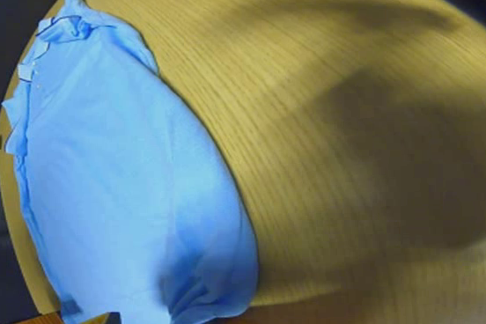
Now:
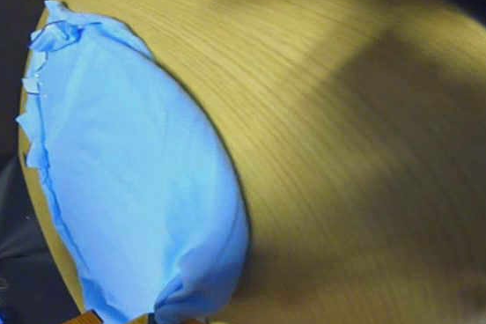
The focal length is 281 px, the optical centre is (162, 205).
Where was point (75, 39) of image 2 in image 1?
[84, 36]
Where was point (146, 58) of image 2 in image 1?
[152, 73]
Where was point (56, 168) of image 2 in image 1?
[34, 157]
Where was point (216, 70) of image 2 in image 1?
[221, 105]
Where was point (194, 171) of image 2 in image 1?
[184, 190]
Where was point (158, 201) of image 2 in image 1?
[141, 209]
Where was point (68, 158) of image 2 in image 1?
[51, 152]
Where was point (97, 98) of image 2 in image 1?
[96, 102]
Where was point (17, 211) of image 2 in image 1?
out of view
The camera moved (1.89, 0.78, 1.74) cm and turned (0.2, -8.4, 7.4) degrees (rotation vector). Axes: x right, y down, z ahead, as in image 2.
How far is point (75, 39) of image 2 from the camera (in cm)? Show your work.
Match in image 1: (84, 36)
Lens distortion: too large to triangulate
Depth by eye ≈ 23.4 cm
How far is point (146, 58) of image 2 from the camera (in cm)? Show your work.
Match in image 1: (152, 73)
Lens distortion: too large to triangulate
Depth by eye ≈ 15.9 cm
